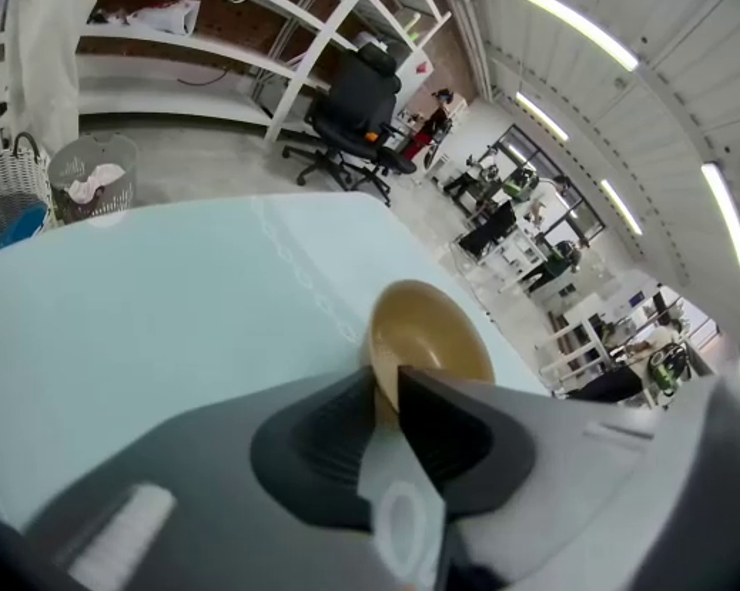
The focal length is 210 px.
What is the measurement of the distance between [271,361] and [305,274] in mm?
74

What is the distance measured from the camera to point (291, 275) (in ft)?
0.523

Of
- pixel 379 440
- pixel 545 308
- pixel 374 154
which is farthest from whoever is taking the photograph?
pixel 545 308

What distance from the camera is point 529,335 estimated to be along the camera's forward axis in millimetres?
2463

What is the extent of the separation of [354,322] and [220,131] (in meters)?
1.893

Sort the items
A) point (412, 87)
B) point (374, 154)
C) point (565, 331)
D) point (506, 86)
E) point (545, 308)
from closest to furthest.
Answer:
point (374, 154), point (412, 87), point (565, 331), point (506, 86), point (545, 308)

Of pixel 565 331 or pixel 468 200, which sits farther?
pixel 468 200

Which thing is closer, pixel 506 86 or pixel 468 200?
pixel 506 86

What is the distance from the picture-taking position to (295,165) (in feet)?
4.762

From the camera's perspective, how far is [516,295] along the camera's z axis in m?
3.163

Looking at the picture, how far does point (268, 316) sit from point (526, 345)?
9.487ft

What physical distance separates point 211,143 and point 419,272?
1662mm

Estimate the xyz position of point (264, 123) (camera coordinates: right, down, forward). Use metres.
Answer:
(-0.864, -1.319, 1.277)

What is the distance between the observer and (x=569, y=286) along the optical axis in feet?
12.636

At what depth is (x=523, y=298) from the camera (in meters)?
3.393

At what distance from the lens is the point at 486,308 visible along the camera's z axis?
2061 millimetres

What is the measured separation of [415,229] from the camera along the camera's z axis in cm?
209.8

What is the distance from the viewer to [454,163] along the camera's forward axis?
4.015m

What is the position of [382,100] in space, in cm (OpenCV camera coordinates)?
(8.0, -156.7, 130.6)

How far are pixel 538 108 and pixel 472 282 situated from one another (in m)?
3.271

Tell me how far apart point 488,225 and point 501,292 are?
93.3cm

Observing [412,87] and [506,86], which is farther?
[506,86]

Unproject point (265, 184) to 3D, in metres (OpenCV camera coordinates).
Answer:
(-0.665, -0.676, 1.166)
